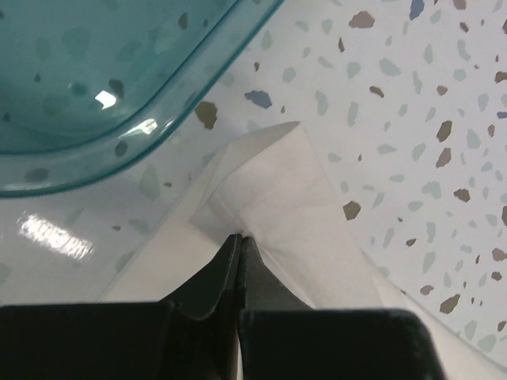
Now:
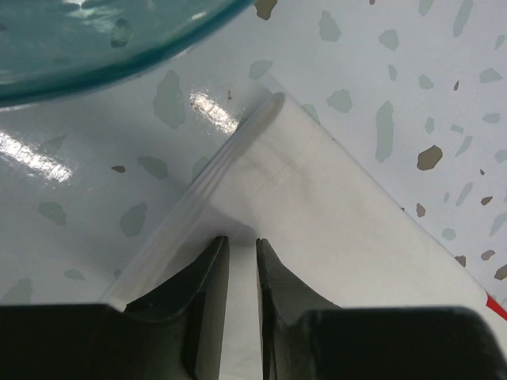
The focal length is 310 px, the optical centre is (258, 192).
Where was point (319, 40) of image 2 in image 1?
[248, 138]
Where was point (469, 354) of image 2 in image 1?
on the gripper
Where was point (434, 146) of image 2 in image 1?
[351, 201]
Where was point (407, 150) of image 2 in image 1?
[329, 206]
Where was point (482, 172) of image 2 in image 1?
[400, 220]
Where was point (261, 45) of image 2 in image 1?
[208, 145]
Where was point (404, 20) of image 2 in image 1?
[308, 120]
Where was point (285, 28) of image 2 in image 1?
[224, 133]
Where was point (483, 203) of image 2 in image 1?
[408, 244]
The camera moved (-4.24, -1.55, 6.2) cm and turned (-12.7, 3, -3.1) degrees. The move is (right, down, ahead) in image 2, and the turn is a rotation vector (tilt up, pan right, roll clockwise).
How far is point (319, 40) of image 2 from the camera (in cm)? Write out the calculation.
Same point in image 1: (248, 138)
Lens distortion: small
Corrected for the turn = (248, 138) rotated by (12.7, -3, 3.1) degrees = (236, 62)
Disparity in x = 236 - 319 = -83 px
Pixels from centre = 236 - 258 = -22 px
Depth = (focal length · move right - pixels from centre · move ahead) / disparity = (310 · (-4.24) - (-22) · 6.2) / (-83) = (-1314.4 - (-136.4)) / (-83) = -1178 / (-83) = 14.2 cm
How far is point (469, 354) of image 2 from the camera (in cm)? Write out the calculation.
Same point in image 1: it moves with the camera, so can't triangulate
Estimated depth ≈ 3.0 cm
